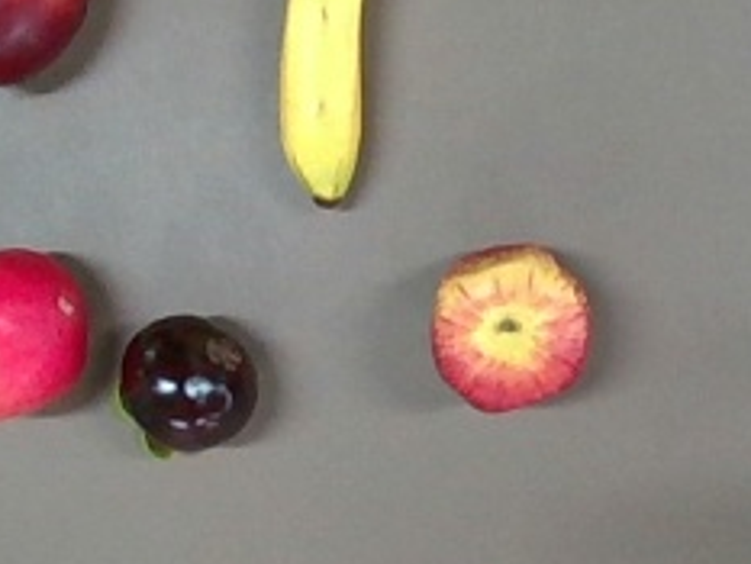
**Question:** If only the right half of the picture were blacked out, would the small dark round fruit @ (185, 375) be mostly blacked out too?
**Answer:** no

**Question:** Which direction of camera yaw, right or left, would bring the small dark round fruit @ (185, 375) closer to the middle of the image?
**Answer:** left

